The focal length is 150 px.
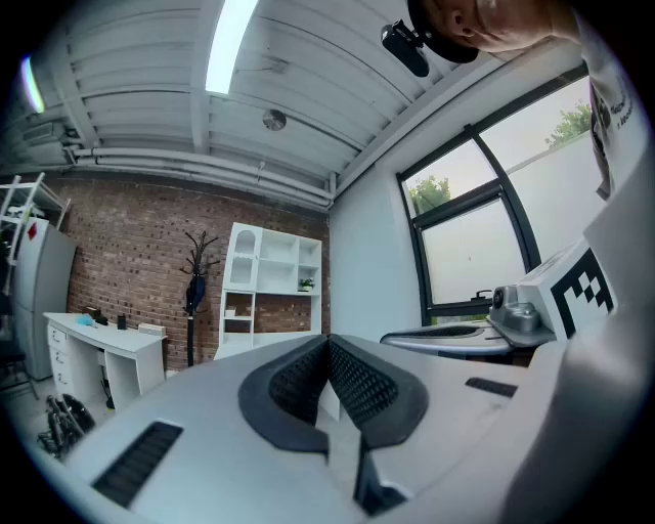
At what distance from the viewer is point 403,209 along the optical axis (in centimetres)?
154.3

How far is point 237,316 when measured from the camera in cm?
131.4

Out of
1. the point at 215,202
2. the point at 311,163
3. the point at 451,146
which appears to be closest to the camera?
the point at 451,146

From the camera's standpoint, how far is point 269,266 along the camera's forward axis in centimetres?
176.3

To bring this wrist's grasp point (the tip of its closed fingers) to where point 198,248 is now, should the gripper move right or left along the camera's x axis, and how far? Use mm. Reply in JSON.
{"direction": "left", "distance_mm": 1201}

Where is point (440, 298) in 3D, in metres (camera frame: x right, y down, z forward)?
(1.033, 0.359, 1.213)

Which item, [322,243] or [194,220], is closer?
[194,220]

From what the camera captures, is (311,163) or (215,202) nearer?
(215,202)

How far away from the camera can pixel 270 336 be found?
1570 millimetres

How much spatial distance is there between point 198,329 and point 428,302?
2283 millimetres

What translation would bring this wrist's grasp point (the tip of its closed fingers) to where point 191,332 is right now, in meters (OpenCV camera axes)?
(-1.155, 0.573, 0.905)

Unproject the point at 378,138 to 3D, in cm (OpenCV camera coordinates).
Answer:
(59.7, -139.4, 150.0)

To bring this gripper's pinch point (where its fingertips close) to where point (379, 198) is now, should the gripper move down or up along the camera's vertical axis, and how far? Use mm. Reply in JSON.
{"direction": "up", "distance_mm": 727}

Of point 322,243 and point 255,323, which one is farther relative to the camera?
point 322,243

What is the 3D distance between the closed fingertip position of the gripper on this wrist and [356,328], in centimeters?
170.7

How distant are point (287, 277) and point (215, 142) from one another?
6.530 ft

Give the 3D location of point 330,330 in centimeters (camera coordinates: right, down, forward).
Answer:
(4.7, 97.0, 201.2)

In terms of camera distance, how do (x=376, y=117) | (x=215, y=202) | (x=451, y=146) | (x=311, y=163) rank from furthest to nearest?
(x=311, y=163), (x=215, y=202), (x=376, y=117), (x=451, y=146)

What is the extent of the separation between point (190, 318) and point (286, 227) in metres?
1.53

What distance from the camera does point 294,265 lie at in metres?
1.72

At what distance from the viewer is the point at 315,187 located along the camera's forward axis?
190.2 centimetres

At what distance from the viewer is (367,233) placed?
1.71 metres

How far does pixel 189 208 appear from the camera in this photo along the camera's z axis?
1.48 meters

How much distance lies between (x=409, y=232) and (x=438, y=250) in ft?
1.09

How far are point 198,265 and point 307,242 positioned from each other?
118.6cm

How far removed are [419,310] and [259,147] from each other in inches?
100.97

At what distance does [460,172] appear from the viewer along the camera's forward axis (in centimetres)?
111.6
